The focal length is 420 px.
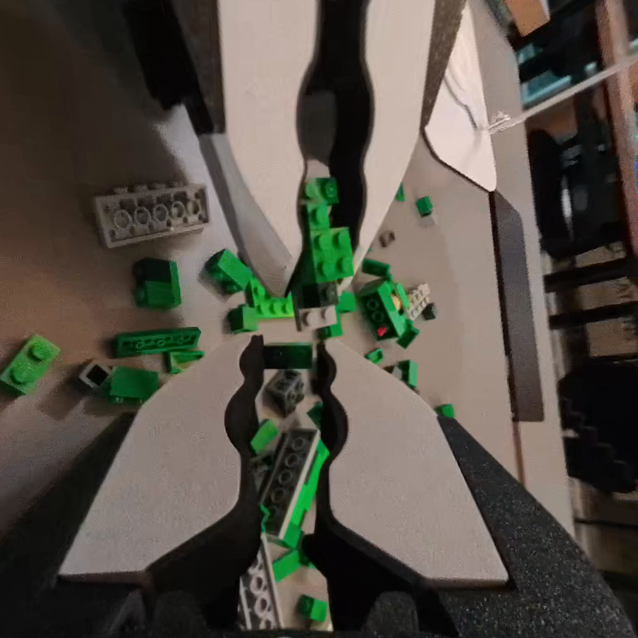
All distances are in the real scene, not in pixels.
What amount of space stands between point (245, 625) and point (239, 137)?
15.5cm

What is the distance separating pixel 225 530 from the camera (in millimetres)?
64

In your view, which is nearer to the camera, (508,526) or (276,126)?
(508,526)

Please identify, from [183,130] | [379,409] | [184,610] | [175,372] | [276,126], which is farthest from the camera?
[183,130]

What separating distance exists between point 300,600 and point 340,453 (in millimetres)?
134

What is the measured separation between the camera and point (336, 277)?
141 mm

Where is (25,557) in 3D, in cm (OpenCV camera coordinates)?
(-4.5, 3.7, 5.7)

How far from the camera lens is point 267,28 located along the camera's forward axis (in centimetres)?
11.0

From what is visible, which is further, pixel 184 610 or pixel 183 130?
pixel 183 130

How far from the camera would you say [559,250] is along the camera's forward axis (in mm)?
2114

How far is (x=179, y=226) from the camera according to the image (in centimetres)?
16.9

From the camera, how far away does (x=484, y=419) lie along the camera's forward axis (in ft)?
1.204

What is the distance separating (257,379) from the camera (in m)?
0.118

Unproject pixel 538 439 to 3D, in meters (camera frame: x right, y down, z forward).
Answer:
(0.239, 0.135, 0.468)

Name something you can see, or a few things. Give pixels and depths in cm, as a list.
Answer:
- grey plate (150,215): 15.7 cm
- dark green brick (289,355): 13.4 cm

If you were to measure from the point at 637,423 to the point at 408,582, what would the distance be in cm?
183.7

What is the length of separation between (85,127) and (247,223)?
74 millimetres

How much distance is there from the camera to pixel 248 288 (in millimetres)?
190
